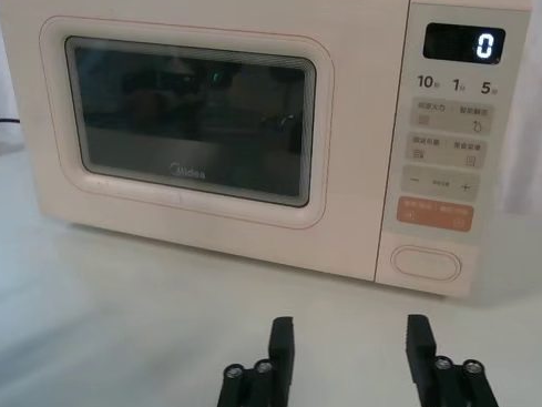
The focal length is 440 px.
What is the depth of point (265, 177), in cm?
37.7
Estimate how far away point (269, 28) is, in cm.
32.4
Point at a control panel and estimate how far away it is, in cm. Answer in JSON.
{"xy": [447, 140], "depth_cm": 32.2}
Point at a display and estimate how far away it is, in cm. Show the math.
Pixel: (463, 43)
Edge pixels: (425, 40), (502, 47)
Size in pixels = sqrt((502 - 425)**2 + (47 - 40)**2) = 77 px
Real size ~ 5.1 cm
Depth = focal length * real size / size in pixels = 440 * 5.1 / 77 = 29.1 cm
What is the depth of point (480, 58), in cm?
29.7
